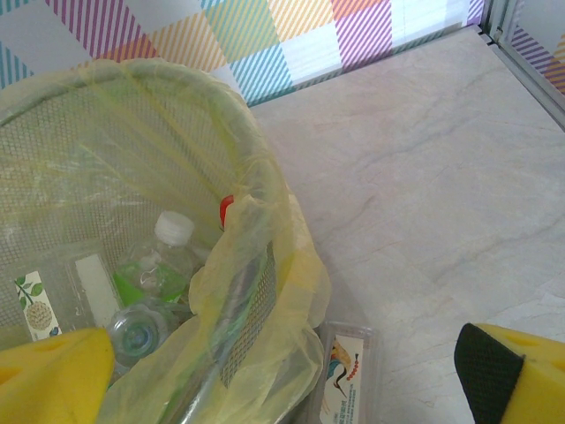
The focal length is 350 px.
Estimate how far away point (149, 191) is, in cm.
32.9
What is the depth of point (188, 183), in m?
0.32
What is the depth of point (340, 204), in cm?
45.3
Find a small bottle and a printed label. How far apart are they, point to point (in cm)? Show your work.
Small bottle: pixel (155, 268), depth ≈ 32.1 cm
Printed label: pixel (342, 390), depth ≈ 29.4 cm
Offset across the image ≈ 19.5 cm
Depth offset = 32.1 - 29.4 = 2.7 cm
Distance = √(offset across the image² + depth offset²) = √(19.5² + 2.7²) = 19.7 cm
